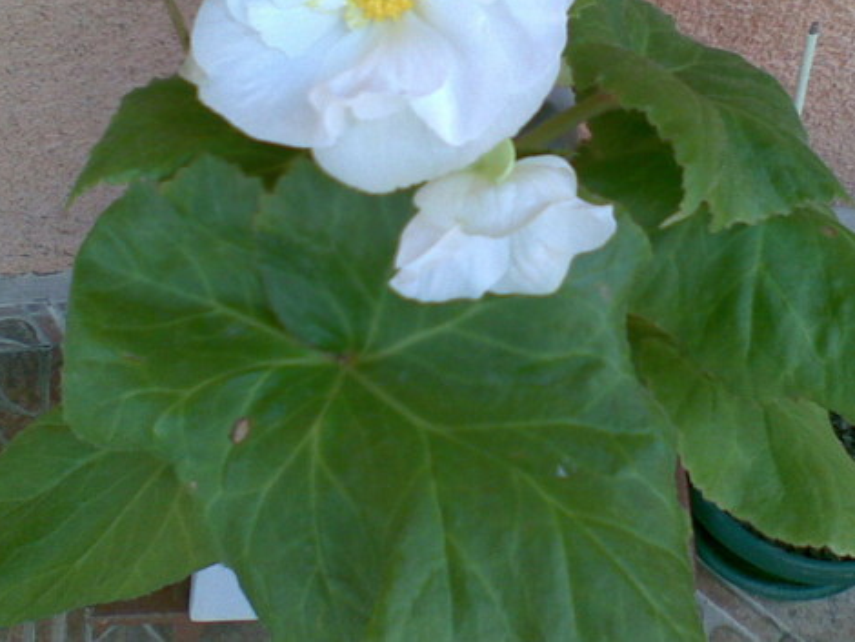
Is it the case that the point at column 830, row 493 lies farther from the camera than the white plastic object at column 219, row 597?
no
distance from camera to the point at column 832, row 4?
77.8 cm.
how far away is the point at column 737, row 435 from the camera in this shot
Its depth is about 57.2 cm.
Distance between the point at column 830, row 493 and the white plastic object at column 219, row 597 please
That's roughly 30.4 cm.
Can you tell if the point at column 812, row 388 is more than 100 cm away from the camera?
no
